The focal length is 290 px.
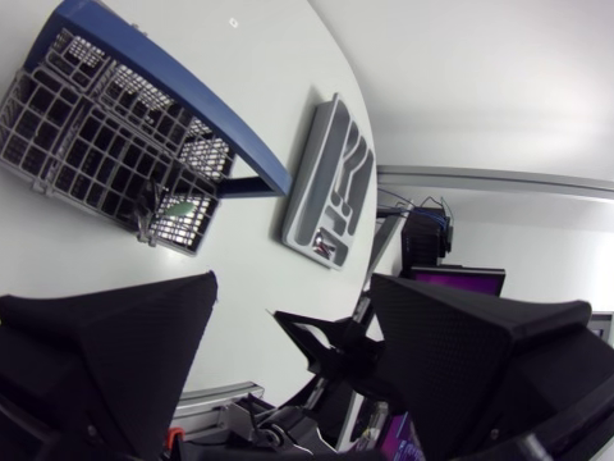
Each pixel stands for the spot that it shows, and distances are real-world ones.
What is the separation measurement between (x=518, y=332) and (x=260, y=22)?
0.590 m

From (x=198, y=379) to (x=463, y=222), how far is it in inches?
86.67

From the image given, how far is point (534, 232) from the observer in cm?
172.7

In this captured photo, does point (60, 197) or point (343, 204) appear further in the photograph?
point (343, 204)

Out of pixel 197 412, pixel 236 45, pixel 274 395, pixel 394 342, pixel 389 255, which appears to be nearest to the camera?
pixel 394 342

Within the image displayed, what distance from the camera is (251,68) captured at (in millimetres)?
446

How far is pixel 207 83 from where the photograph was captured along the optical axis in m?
0.376

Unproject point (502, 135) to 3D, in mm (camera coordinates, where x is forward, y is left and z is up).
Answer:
(909, -774, 356)

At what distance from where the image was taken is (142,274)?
329 mm

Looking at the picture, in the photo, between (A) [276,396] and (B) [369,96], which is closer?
(A) [276,396]

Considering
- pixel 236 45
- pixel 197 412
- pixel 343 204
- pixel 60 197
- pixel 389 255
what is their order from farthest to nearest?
pixel 389 255 → pixel 343 204 → pixel 236 45 → pixel 197 412 → pixel 60 197

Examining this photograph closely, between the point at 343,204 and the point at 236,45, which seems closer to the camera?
the point at 236,45

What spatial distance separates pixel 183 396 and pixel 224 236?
0.275 meters

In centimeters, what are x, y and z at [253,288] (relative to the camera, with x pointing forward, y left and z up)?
(52.0, 9.7, -10.8)

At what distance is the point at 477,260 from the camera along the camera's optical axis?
6.442 ft

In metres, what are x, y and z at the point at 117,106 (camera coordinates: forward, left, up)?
(0.175, 0.147, 0.094)

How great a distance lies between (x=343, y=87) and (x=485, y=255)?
184.0 cm

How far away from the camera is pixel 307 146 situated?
606 millimetres

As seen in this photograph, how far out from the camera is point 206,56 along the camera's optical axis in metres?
0.363

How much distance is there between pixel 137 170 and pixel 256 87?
1.094ft

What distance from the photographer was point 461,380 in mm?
58

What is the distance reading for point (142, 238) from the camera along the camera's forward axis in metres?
0.211

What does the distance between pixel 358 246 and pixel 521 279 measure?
5.569 ft
